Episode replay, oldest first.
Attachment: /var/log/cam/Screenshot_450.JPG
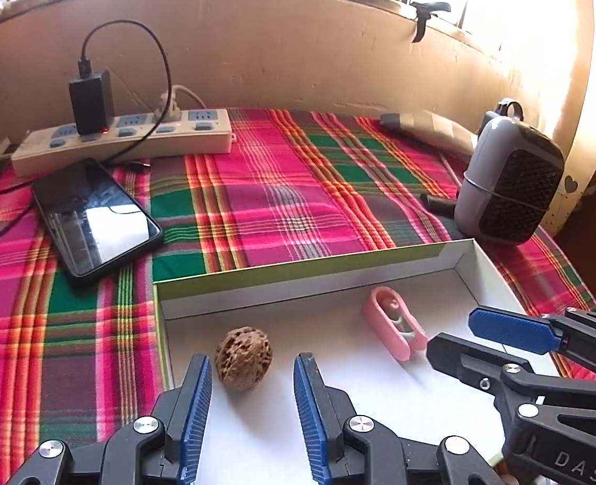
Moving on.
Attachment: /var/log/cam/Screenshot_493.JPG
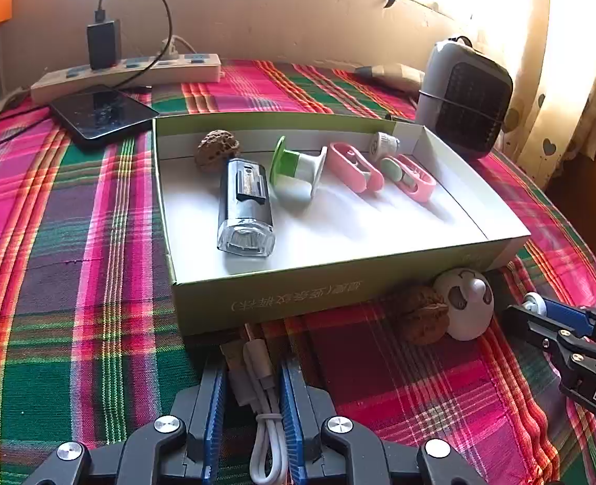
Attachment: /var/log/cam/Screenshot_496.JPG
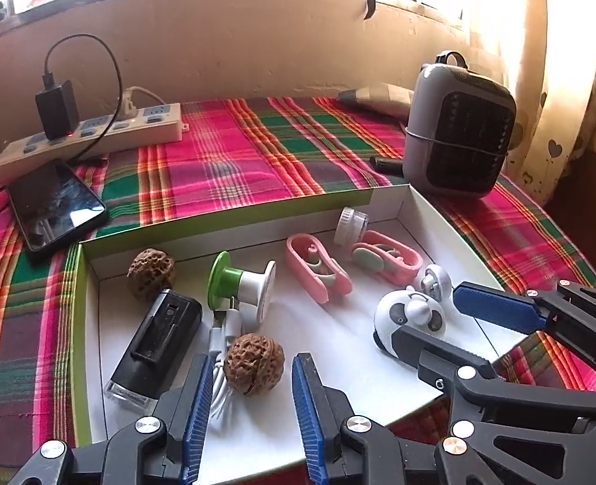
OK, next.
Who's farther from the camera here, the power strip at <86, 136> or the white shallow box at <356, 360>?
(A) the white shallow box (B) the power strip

B

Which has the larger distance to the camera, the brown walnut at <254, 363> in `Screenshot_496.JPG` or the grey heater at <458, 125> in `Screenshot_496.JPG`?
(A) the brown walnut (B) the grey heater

B

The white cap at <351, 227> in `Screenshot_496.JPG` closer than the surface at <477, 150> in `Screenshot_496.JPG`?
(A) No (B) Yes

B

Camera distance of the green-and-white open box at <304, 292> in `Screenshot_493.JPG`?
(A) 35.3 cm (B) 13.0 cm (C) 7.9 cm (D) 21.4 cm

B

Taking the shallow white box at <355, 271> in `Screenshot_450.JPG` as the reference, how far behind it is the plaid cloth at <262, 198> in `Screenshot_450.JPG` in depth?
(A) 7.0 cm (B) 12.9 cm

A

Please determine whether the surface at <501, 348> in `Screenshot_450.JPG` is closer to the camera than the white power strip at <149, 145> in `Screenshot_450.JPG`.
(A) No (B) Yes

B

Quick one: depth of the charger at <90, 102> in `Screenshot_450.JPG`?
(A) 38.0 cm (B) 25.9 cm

B

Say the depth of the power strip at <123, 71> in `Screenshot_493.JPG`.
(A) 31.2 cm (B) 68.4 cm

A

